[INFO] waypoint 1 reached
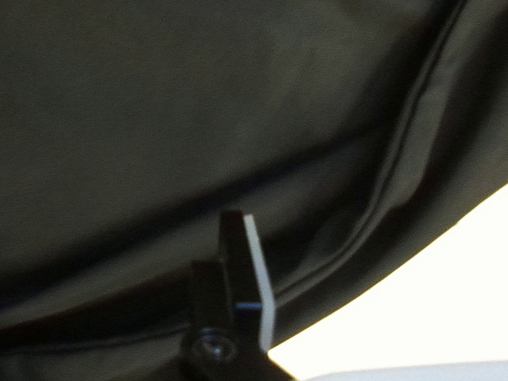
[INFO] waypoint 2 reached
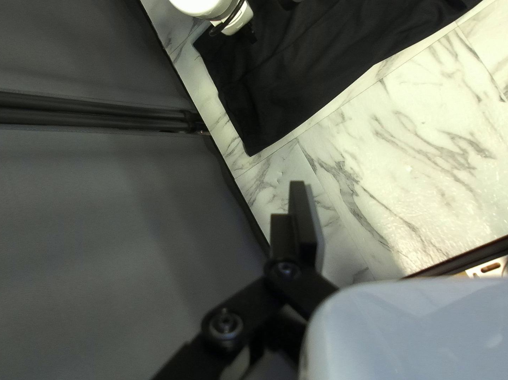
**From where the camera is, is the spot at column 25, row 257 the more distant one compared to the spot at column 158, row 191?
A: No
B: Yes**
A

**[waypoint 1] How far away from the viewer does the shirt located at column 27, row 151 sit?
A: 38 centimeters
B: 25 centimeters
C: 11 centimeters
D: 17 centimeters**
B

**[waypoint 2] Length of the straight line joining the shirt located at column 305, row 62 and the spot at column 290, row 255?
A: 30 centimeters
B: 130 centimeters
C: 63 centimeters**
C

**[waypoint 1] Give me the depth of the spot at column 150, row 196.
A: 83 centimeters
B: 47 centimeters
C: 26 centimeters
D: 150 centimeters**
C

